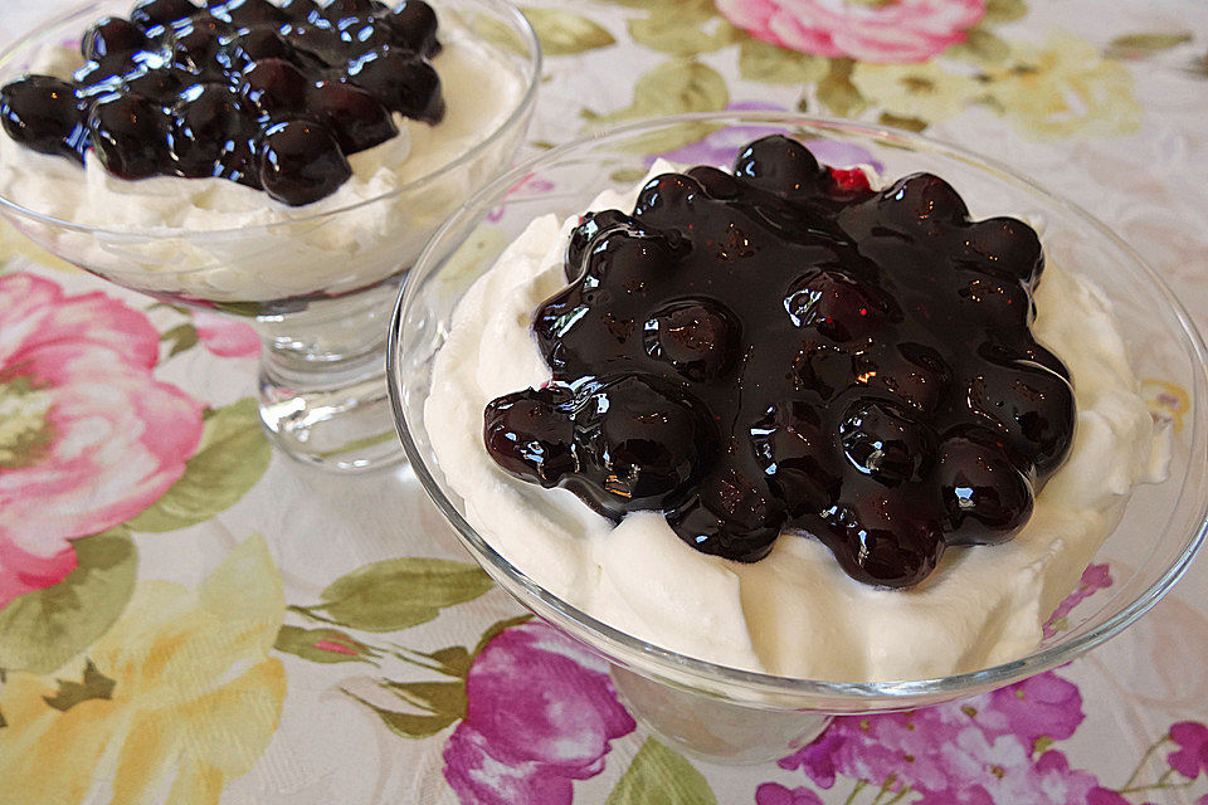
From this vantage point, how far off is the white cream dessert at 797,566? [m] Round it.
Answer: 0.18
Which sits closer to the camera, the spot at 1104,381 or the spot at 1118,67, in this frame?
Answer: spot at 1104,381
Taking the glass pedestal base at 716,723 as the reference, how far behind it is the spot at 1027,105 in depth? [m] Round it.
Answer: 0.10
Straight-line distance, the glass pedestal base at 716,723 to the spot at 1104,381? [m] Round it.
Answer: 0.08
